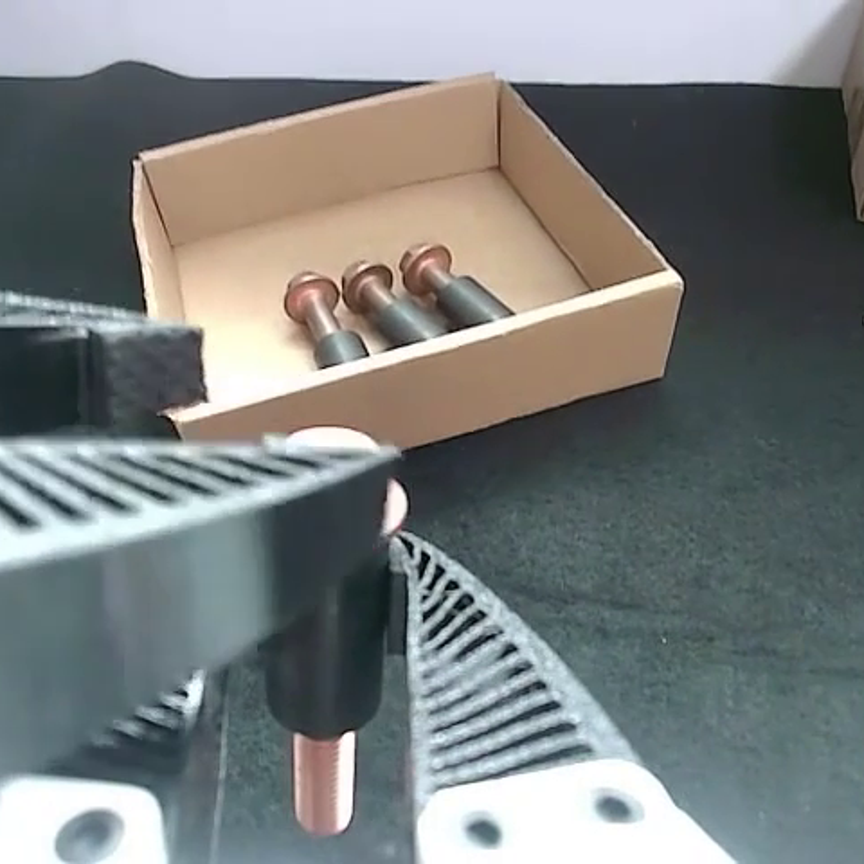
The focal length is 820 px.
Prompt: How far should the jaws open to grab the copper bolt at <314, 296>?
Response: About 2.0 centimetres

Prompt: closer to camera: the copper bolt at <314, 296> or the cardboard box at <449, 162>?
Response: The copper bolt

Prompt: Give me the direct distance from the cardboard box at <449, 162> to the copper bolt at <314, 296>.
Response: About 10.4 centimetres

